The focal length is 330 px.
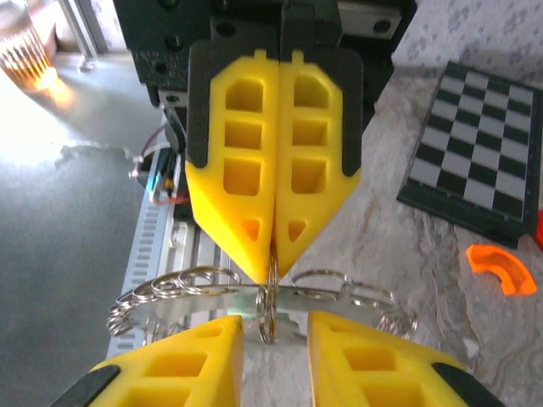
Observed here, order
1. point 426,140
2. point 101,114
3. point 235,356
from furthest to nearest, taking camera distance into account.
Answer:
1. point 101,114
2. point 426,140
3. point 235,356

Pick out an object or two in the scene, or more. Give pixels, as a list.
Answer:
- keyring [193,289]

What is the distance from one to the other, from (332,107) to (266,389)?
34.6 cm

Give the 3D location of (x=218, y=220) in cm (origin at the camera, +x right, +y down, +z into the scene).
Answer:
(-1.5, 0.5, 9.3)

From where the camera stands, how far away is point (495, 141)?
534 millimetres

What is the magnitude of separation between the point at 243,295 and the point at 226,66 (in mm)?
73

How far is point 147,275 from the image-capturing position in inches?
16.59

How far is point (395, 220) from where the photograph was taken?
0.486 meters

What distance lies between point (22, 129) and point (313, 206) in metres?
0.633

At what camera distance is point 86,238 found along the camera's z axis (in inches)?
17.49

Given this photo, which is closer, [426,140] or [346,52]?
[346,52]

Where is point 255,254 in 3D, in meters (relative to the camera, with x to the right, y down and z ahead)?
(-0.005, 0.014, 0.091)

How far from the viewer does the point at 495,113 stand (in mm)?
574

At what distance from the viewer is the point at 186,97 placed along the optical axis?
147mm

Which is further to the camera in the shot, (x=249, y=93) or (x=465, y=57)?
(x=465, y=57)

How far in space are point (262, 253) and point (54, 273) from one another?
0.430 m

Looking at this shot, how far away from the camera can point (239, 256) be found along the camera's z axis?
0.098 metres

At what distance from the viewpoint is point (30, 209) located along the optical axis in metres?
0.463
